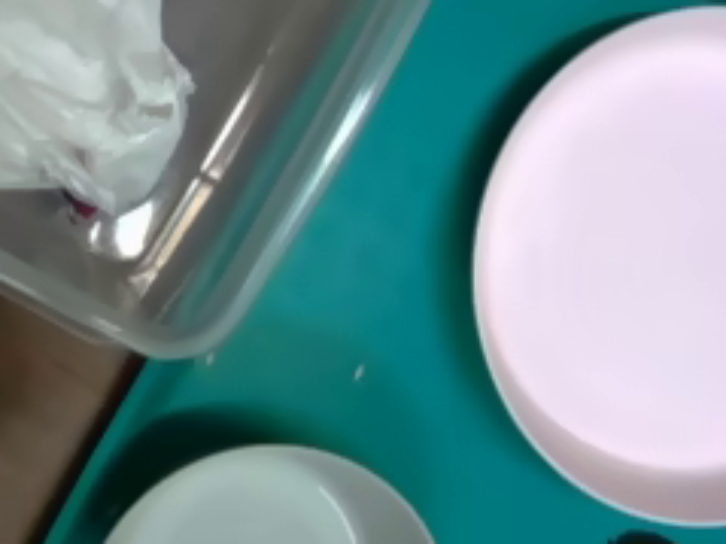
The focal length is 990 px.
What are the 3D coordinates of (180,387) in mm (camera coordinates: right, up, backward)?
(-65, -41, -350)

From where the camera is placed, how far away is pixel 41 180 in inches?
10.61

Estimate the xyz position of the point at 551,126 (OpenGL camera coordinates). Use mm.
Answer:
(66, 54, -384)

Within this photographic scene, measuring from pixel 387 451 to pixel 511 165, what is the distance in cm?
11.4

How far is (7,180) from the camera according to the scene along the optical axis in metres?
0.268

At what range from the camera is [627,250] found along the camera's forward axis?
15.89 inches

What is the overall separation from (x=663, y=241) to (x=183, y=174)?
186 millimetres

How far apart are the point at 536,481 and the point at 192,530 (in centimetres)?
13.3

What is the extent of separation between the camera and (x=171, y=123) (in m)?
0.288

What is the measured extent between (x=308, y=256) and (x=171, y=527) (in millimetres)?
108

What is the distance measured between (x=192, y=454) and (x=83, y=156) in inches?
5.11

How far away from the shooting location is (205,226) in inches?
13.56

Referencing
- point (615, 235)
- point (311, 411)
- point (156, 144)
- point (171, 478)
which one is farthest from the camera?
point (615, 235)

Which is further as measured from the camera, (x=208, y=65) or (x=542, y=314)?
(x=542, y=314)

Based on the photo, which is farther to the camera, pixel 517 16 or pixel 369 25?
pixel 517 16

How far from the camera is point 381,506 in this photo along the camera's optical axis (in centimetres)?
35.8

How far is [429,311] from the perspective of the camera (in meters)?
0.381

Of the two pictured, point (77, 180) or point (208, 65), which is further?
point (208, 65)

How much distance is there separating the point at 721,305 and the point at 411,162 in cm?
13.5

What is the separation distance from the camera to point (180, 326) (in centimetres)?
25.5

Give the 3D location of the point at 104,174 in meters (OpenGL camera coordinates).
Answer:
(-0.073, 0.028, -0.273)

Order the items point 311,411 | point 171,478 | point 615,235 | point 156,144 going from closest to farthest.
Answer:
1. point 156,144
2. point 171,478
3. point 311,411
4. point 615,235

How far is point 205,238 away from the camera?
343mm
